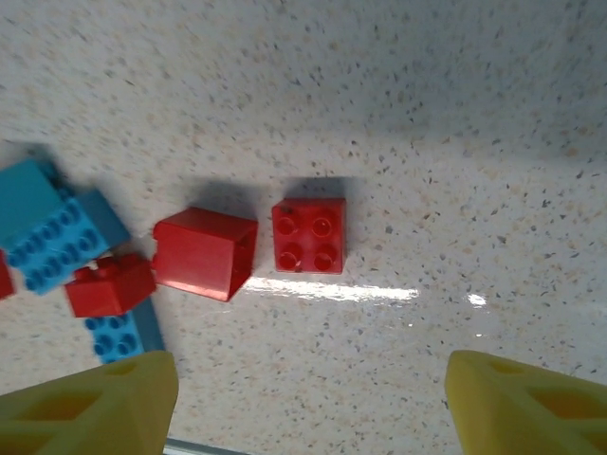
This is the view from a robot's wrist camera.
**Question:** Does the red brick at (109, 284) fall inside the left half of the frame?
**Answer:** yes

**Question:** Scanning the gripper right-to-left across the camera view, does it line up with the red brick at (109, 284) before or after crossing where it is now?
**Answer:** after

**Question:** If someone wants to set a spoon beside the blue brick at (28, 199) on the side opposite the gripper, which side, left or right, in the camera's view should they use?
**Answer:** left

